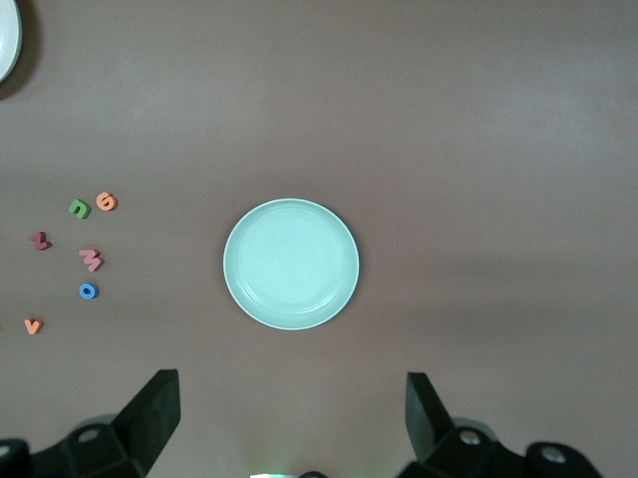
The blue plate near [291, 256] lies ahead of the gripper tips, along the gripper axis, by forty-two centimetres.
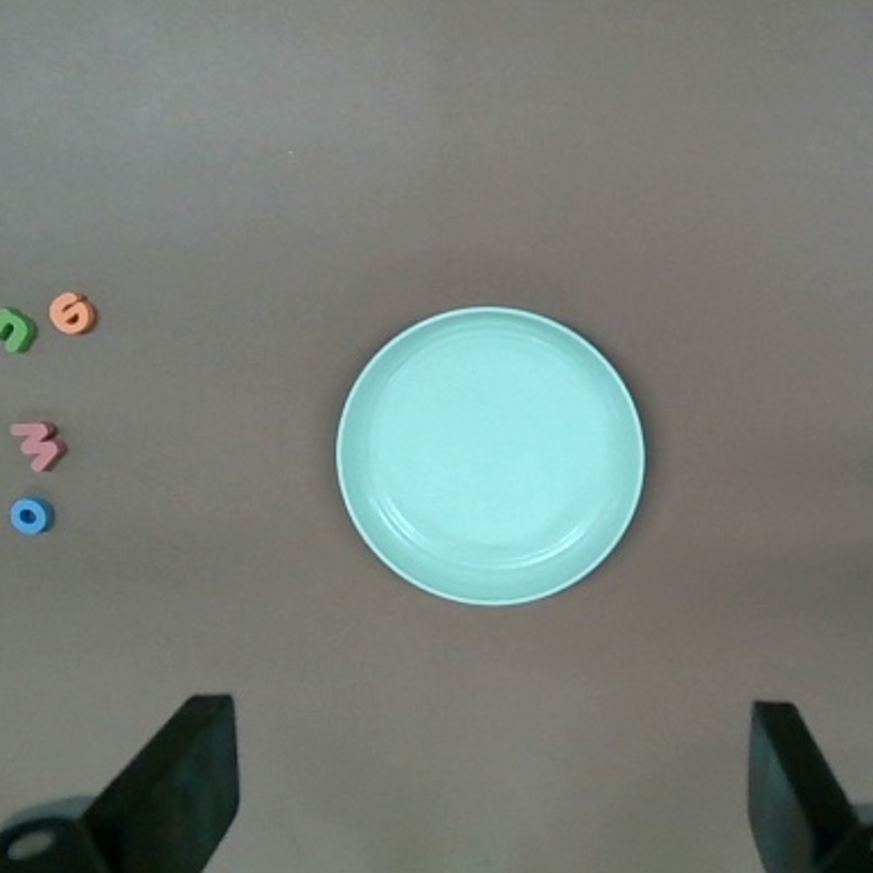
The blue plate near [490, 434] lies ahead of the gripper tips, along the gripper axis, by forty-two centimetres.
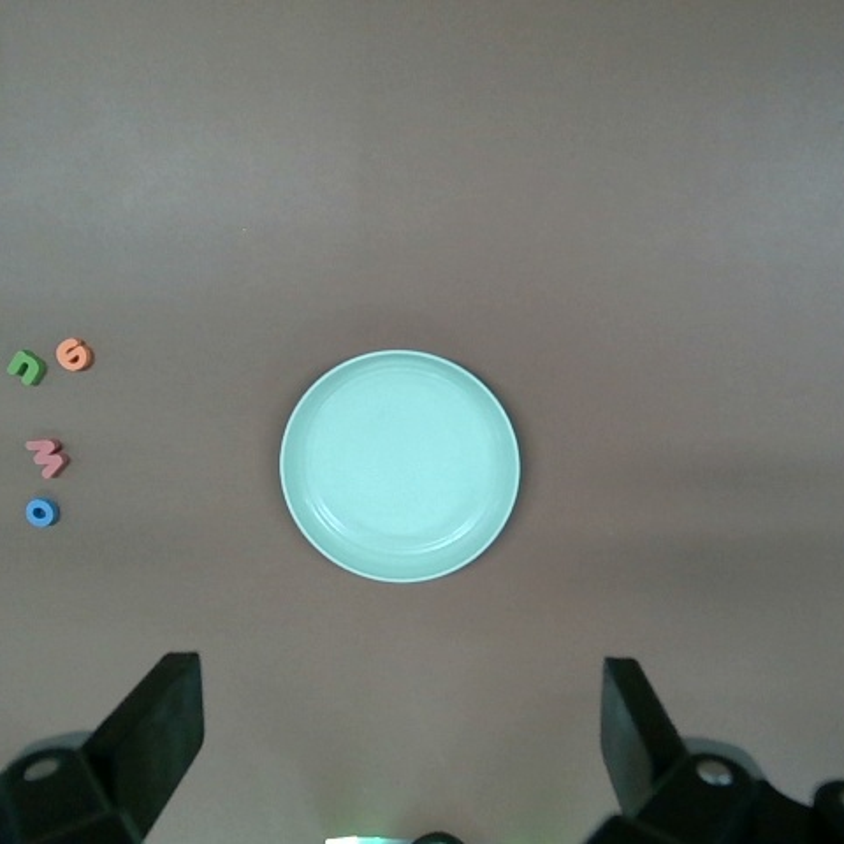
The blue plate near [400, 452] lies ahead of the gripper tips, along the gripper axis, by forty-two centimetres.
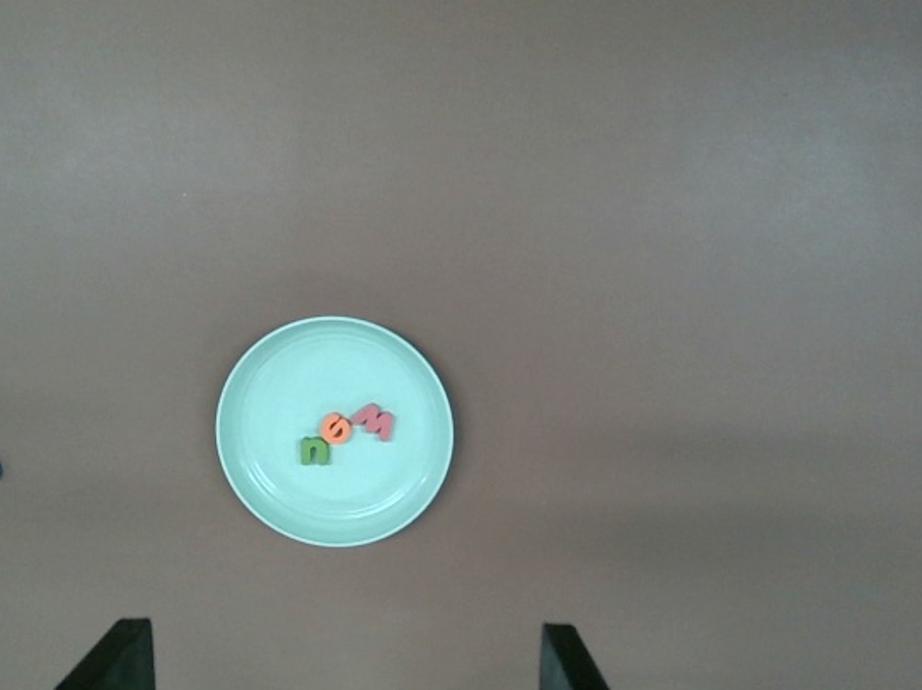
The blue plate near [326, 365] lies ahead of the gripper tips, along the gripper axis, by forty centimetres.
